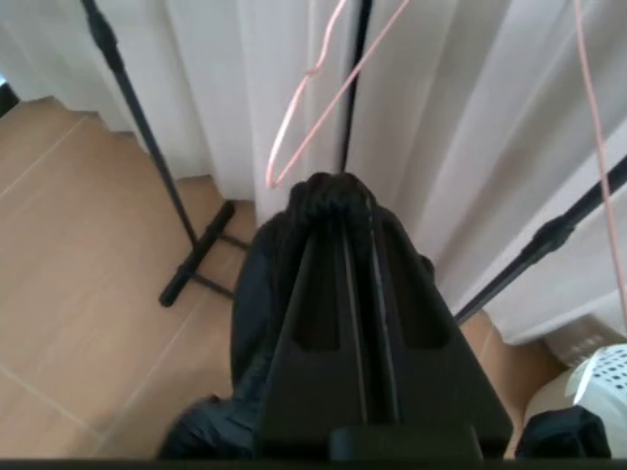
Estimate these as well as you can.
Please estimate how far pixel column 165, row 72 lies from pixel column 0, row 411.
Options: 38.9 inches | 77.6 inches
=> 38.9 inches
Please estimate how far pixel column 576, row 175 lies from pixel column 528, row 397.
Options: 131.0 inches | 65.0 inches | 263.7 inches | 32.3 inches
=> 32.3 inches
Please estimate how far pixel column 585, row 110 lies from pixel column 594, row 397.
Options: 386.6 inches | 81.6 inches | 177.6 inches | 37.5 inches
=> 37.5 inches
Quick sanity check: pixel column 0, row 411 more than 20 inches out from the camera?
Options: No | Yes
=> Yes
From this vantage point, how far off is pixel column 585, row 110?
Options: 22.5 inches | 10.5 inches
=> 22.5 inches
